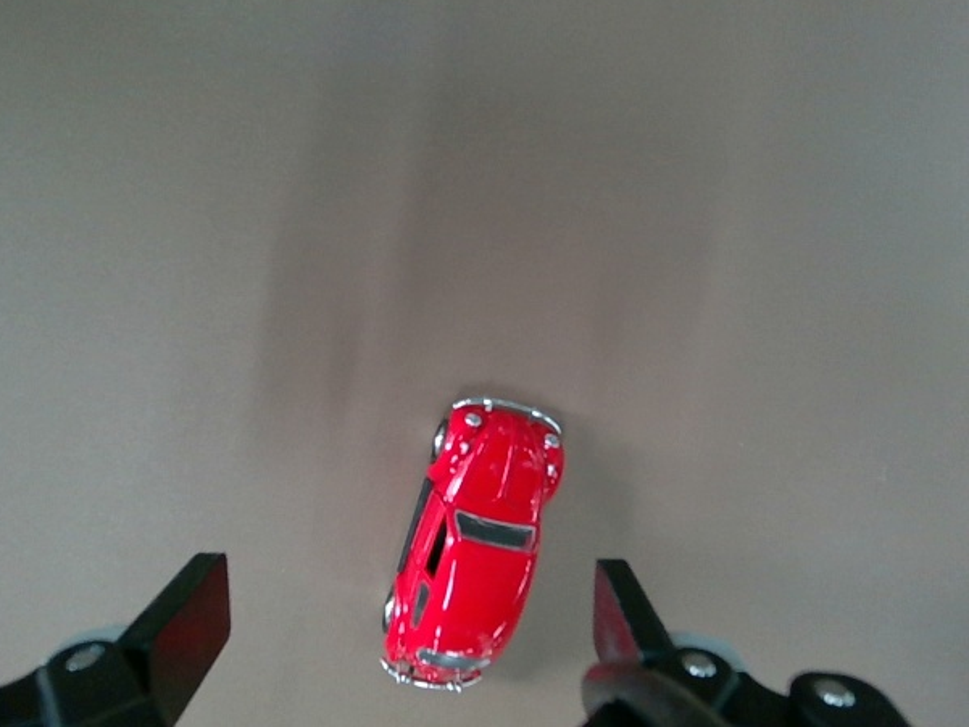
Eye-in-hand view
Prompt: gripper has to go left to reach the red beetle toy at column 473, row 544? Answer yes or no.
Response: no

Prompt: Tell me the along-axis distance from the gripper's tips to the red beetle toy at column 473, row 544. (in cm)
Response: 3.2

